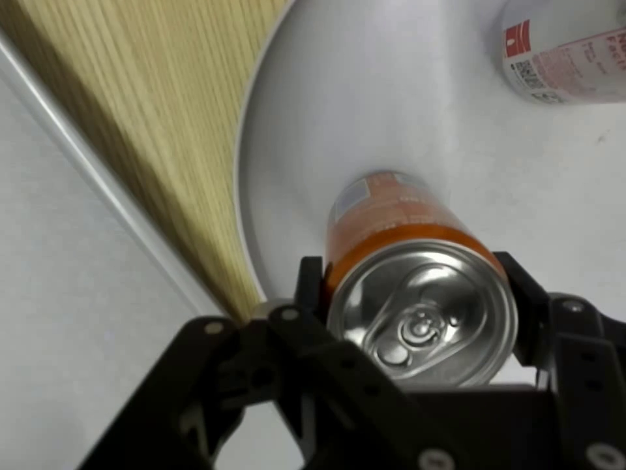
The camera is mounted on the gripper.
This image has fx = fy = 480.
**closer one? the orange soda can at <398, 213> / the spot at <160, 130>**
the orange soda can at <398, 213>

**Judging from the image, how far is the spot at <158, 126> from the orange soda can at <398, 213>? Round it.**
13 centimetres

**Which has more distance from the camera: the spot at <167, 259> or the Diet Coke can at <606, 62>?**
the spot at <167, 259>

**Say the depth of the spot at <203, 427>. Round it.**
10 centimetres

**What's the range from the camera to the spot at <289, 243>? Round it.**
23 centimetres

**Are the camera and the spot at <285, 183> separated by more than 10 centimetres? True or false?**
true

**What's the depth of the spot at <448, 412> in this frame? Round it.**
9 centimetres

**The Diet Coke can at <606, 62> from the spot at <285, 183>, distance? Round it.**
14 centimetres

